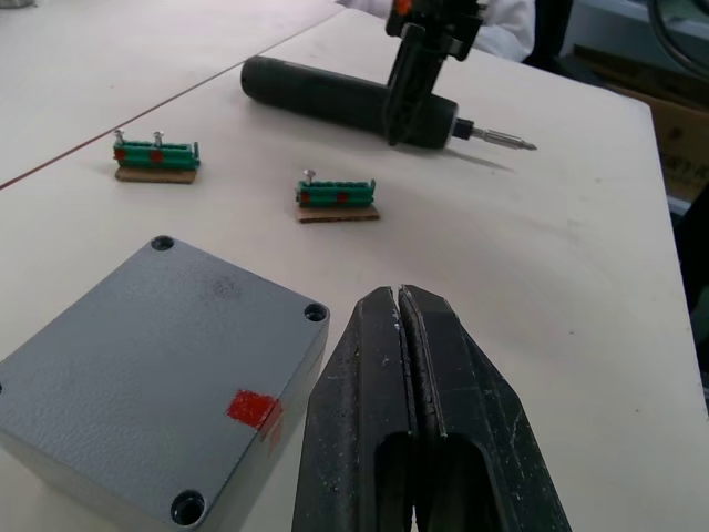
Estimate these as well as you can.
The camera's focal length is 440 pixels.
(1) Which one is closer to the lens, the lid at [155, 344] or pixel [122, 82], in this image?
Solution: The lid at [155, 344].
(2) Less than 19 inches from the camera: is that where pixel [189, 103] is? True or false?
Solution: True.
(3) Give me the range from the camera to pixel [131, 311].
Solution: 5.3 inches.
